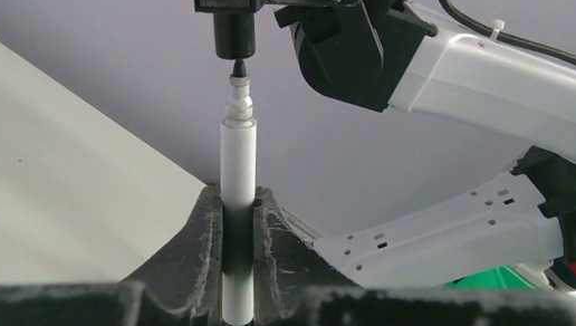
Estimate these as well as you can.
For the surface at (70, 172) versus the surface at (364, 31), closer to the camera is the surface at (364, 31).
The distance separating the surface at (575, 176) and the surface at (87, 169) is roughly 481 mm.
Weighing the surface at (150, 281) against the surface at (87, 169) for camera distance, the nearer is the surface at (150, 281).
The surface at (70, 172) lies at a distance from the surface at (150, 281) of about 504 mm.
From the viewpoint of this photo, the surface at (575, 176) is 365 mm away.
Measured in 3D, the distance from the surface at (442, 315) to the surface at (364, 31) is 236 mm.
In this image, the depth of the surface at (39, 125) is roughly 545 mm.
